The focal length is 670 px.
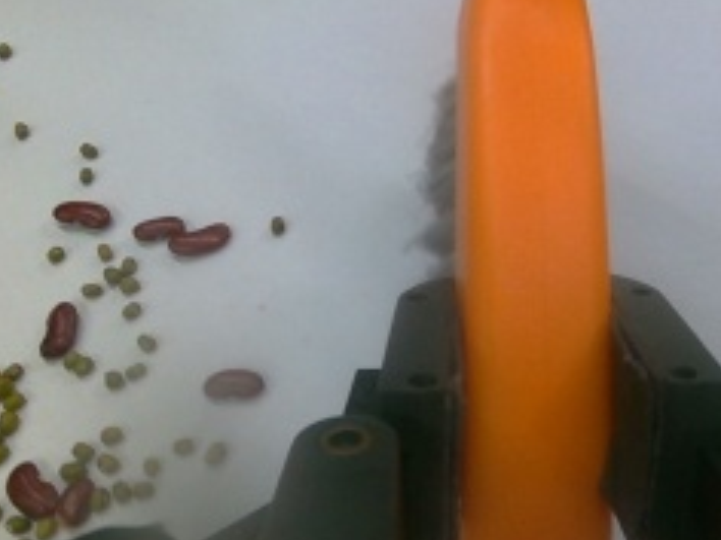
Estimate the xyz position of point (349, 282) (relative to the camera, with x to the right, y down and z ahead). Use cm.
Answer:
(-0.2, 0.4, 19.4)

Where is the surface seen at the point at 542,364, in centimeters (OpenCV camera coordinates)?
(2.3, 1.2, 8.3)

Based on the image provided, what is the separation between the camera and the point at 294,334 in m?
0.19

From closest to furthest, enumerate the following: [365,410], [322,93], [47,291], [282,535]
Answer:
[282,535] → [365,410] → [47,291] → [322,93]

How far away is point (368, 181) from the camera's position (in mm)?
213

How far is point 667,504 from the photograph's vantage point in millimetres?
72

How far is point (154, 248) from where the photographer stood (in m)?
0.21

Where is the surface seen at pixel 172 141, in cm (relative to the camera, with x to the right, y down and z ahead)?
(-5.9, -4.1, 22.7)

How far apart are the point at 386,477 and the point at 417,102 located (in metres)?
0.18

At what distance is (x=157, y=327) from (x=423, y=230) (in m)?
0.08

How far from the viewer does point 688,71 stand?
228 mm

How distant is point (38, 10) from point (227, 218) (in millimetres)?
123

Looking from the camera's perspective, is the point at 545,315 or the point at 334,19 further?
the point at 334,19

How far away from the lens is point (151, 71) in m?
0.24

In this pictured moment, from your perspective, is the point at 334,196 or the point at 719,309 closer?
the point at 719,309

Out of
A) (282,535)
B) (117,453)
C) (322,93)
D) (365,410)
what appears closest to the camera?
(282,535)

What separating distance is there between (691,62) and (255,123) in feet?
0.52

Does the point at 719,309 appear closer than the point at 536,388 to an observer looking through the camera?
No

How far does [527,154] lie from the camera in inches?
3.40

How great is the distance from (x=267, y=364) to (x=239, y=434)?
0.78 inches

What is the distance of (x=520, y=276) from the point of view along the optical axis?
84 mm

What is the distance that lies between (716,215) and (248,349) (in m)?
0.15

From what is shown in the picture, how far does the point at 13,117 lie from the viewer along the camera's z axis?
0.24 meters
